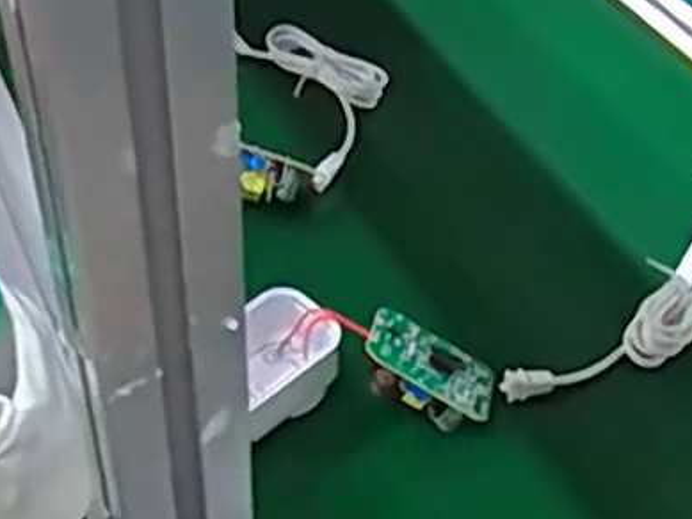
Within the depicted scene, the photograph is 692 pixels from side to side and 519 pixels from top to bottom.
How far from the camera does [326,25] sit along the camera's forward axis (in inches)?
31.34

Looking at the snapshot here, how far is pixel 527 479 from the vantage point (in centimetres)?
47.6

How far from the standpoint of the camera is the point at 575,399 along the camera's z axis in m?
0.51

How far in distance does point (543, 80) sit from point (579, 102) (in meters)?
0.03

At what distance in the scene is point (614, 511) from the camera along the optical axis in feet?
1.53

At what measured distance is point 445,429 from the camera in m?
0.49

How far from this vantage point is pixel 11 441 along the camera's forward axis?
388 mm

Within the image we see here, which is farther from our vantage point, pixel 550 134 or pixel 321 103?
pixel 550 134

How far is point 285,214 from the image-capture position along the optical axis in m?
0.60

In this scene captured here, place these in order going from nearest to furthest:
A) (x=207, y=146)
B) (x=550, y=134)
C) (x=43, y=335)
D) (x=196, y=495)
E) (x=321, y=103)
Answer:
(x=207, y=146) → (x=196, y=495) → (x=43, y=335) → (x=321, y=103) → (x=550, y=134)

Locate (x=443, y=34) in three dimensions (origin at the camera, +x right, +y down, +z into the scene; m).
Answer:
(0.073, -0.166, 0.830)

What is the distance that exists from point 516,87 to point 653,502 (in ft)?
1.38

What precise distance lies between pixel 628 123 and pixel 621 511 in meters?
0.40

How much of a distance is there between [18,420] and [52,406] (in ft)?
0.05

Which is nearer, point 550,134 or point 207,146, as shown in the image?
point 207,146

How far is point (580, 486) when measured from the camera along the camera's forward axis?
475mm

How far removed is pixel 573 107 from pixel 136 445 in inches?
22.26

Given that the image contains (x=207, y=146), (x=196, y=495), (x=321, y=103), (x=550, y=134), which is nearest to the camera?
(x=207, y=146)

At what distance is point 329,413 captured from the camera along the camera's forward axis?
0.50m

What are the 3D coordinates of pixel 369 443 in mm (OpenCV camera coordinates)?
(10, 79, 486)

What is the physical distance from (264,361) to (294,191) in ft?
0.36

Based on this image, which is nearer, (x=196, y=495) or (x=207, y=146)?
(x=207, y=146)

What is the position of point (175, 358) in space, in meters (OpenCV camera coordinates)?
(-0.043, 0.025, 0.290)
